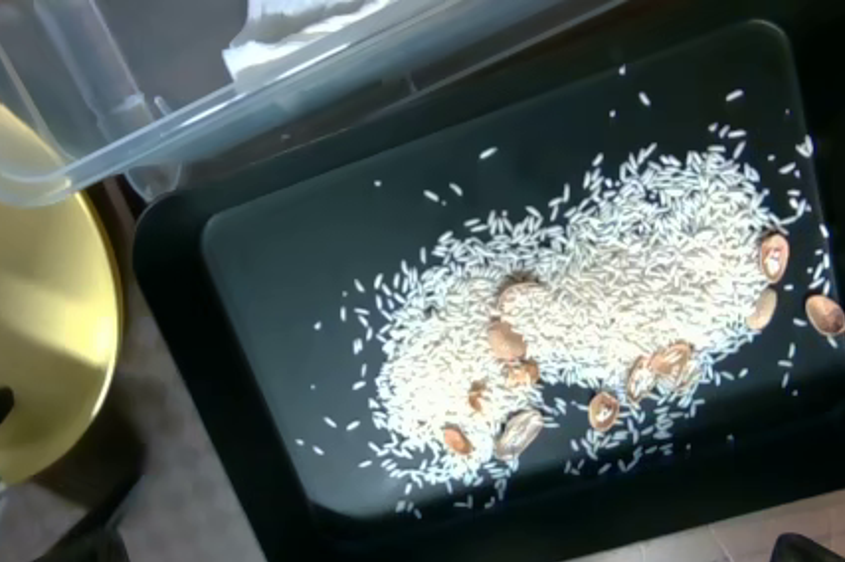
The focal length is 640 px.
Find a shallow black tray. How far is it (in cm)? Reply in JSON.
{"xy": [258, 244], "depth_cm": 27.4}
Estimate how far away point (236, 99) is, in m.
0.167
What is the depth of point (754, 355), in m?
0.273
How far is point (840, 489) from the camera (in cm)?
25.6
